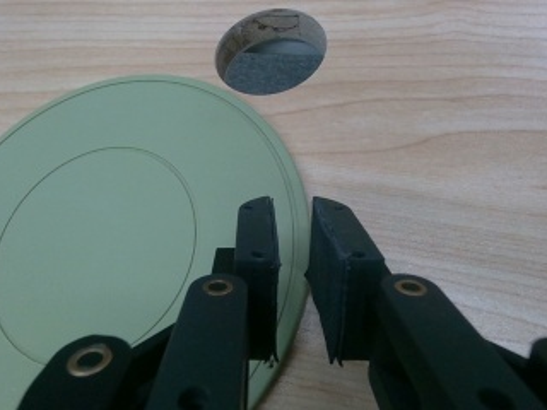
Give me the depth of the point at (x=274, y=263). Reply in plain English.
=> Roughly 7.4 centimetres.
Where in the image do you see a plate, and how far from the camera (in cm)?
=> (x=94, y=248), 12.2 centimetres
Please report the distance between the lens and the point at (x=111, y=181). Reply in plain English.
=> 13.7 centimetres from the camera.
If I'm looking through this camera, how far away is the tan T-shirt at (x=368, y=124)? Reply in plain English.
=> This photo doesn't show any tan T-shirt.
